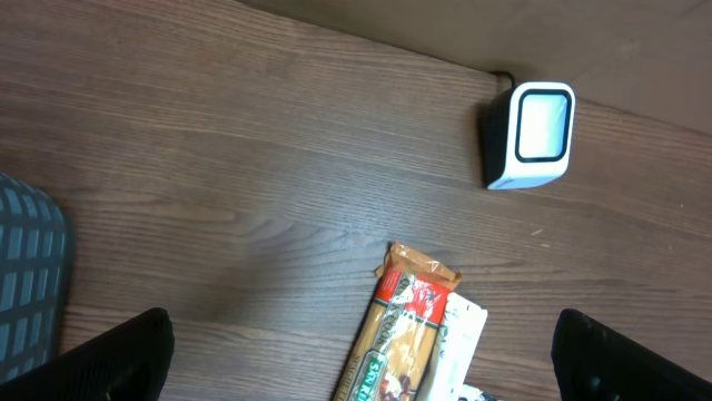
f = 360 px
(1) Should the end effector go left or right so it's aligned with the packet located at (x=382, y=377)? Answer in a sentence.
Solution: Horizontally, the packet located at (x=382, y=377) is offset from the gripper to the right.
(2) In the gripper's frame, where vertically is the packet located at (x=382, y=377) compared with the gripper's line of pointing? Answer in a sentence.
Solution: The up/down move of the end effector in its own frame that lines it up with the packet located at (x=382, y=377) is 0.276 m down.
(3) How deep is the packet located at (x=382, y=377) relative to the fingertips, in the gripper's pointing direction? Answer in a sentence.
Solution: In the gripper's forward direction, the gap from the tips to the packet located at (x=382, y=377) measures 0.201 m.
